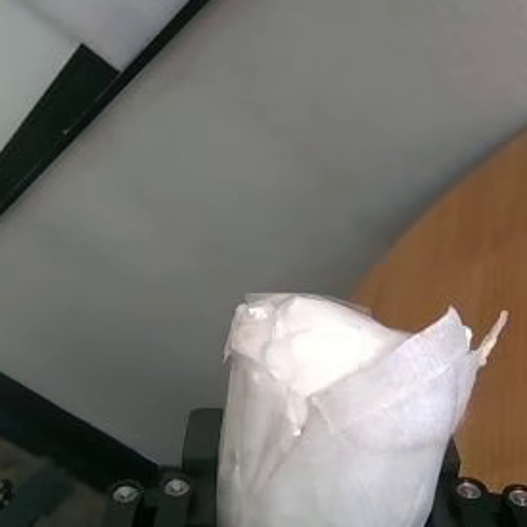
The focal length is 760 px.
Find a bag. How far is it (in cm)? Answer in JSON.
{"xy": [330, 435], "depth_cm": 12.7}
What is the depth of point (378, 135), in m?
0.679
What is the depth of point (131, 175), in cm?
92.2
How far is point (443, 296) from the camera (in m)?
0.536
